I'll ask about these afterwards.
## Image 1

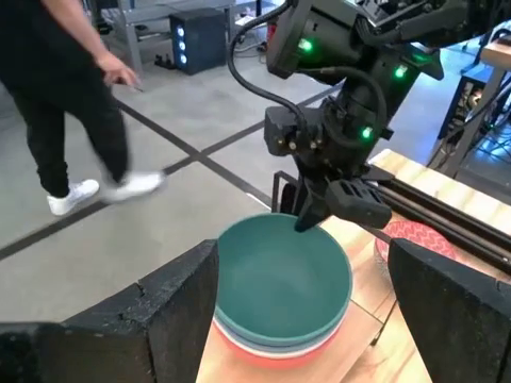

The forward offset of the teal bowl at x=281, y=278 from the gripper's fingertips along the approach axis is 9.7 in.
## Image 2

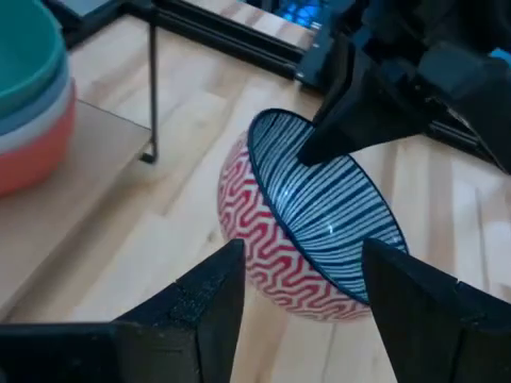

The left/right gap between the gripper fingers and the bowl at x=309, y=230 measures 0.5 in to the right.
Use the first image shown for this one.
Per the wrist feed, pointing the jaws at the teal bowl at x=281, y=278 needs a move down.
